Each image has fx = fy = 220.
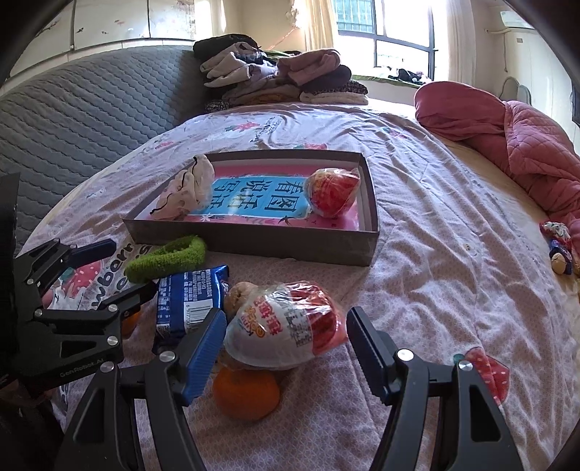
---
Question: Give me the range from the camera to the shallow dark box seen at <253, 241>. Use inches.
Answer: Estimated at 8.0 inches.

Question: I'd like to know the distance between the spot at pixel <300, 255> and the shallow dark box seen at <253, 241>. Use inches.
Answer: It comes to 1.8 inches.

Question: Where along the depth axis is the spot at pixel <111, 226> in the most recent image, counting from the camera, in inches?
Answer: It's about 11.4 inches away.

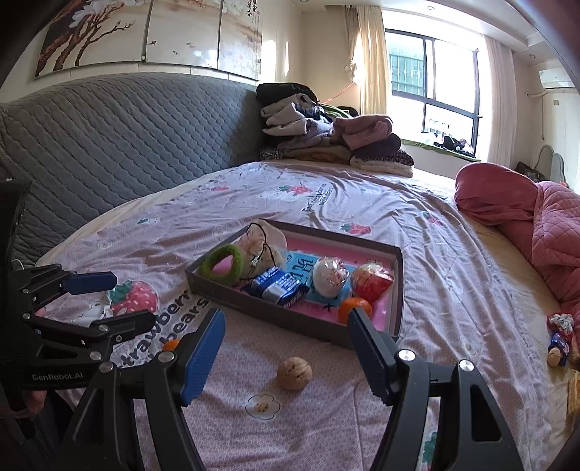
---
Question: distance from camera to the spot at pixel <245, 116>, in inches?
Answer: The spot at pixel <245, 116> sits about 48.1 inches away.

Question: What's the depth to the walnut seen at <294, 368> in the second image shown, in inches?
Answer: The camera is 7.5 inches from the walnut seen at <294, 368> in the second image shown.

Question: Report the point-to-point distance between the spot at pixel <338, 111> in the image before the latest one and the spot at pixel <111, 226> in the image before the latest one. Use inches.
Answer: Best guess: 32.6 inches.

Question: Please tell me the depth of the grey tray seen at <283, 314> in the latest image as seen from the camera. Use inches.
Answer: The grey tray seen at <283, 314> in the latest image sits about 10.0 inches away.

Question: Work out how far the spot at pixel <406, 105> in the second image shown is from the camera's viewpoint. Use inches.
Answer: Its depth is about 95.6 inches.

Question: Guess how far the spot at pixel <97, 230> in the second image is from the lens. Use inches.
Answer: Estimated at 17.8 inches.

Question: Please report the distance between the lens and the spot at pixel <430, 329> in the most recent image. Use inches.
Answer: Roughly 9.5 inches.

